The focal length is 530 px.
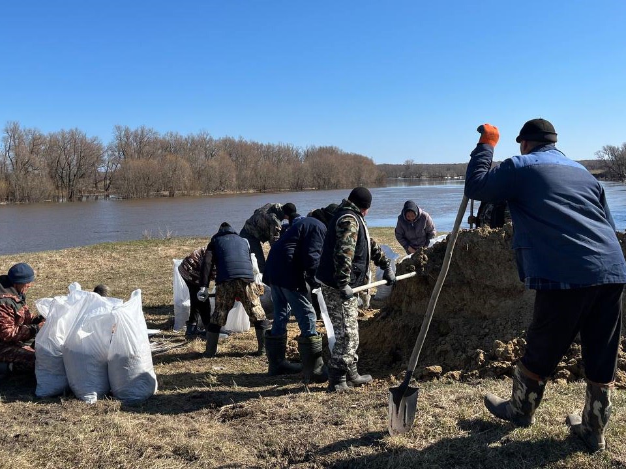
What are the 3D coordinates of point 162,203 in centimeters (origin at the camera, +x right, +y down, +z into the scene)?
(-1308, -269, 4605)

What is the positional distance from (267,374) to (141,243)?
1121cm

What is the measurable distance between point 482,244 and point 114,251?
36.9ft

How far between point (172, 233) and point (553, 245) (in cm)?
2088

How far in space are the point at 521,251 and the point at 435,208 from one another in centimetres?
3113

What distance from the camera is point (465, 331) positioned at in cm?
481

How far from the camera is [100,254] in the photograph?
1360 centimetres

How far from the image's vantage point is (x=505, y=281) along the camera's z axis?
476 centimetres

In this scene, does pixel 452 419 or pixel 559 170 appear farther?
pixel 452 419

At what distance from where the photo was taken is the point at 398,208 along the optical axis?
3490 centimetres

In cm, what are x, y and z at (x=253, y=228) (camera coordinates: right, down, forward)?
(-86, -8, 761)

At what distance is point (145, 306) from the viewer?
27.6ft

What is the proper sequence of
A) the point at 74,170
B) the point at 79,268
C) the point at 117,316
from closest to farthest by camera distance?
the point at 117,316 < the point at 79,268 < the point at 74,170

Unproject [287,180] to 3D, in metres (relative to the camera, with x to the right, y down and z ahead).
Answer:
(-3.50, -7.52, 73.74)

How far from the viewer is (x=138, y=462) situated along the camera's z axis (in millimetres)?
3107

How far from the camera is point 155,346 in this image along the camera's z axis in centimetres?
617

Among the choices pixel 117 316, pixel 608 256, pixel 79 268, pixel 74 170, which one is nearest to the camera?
pixel 608 256

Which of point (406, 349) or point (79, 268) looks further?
point (79, 268)

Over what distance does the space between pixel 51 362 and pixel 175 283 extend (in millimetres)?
2537

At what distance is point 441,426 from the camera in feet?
10.5

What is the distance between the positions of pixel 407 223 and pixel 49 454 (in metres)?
5.66

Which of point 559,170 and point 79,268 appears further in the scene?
point 79,268

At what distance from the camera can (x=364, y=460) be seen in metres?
2.94
